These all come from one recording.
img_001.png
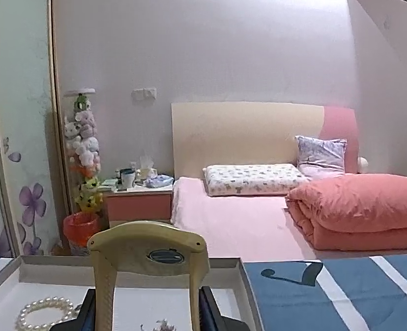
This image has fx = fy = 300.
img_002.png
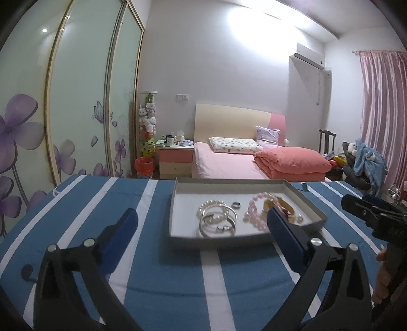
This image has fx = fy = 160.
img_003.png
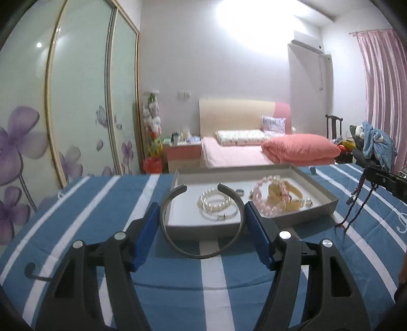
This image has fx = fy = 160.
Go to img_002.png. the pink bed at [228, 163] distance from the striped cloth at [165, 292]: 1.47 m
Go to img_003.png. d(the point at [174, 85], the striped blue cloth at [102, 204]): 2.11 m
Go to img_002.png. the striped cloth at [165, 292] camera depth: 0.15 m
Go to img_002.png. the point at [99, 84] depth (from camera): 1.00 m
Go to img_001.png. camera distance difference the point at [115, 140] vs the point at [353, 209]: 1.16 m
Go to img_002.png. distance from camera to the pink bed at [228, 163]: 1.57 m
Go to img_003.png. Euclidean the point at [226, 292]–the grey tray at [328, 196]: 0.28 m
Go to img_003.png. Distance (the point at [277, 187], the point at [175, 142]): 1.84 m
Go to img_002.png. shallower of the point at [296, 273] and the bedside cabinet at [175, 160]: the point at [296, 273]
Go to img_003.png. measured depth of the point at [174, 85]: 2.01 m
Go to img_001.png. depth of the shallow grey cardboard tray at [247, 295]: 0.32 m
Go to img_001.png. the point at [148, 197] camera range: 1.98 m
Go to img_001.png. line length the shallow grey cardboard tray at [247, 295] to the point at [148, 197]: 1.71 m
